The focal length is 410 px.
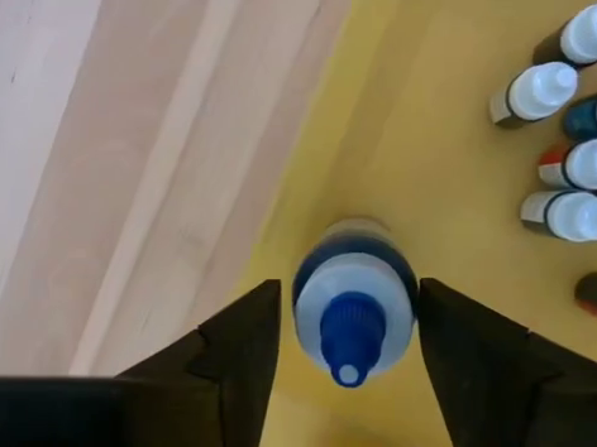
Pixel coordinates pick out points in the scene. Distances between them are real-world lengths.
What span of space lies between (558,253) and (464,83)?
0.286ft

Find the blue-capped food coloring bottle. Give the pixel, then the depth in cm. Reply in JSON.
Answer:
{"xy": [352, 306], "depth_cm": 8.3}

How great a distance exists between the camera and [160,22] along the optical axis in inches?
7.60

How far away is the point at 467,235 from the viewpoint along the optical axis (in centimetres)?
18.3

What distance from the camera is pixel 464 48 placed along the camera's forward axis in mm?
178

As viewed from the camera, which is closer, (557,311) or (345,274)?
(345,274)

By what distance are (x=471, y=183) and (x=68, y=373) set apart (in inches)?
8.65

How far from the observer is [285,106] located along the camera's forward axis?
189 mm

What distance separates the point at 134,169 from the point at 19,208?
0.211 feet

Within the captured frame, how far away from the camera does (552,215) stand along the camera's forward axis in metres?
0.14

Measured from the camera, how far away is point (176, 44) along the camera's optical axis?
0.19 meters

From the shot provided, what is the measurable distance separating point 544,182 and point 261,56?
14.0 cm

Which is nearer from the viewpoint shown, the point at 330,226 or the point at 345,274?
the point at 345,274

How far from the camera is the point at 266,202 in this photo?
19.4 cm

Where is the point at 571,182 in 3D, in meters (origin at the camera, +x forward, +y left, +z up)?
(0.147, -0.101, 0.015)

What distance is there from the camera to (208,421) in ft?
0.18

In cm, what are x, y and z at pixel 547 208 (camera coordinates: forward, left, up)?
(14.9, -9.3, 0.5)

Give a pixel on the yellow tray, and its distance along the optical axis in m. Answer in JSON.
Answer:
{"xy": [438, 186], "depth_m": 0.183}
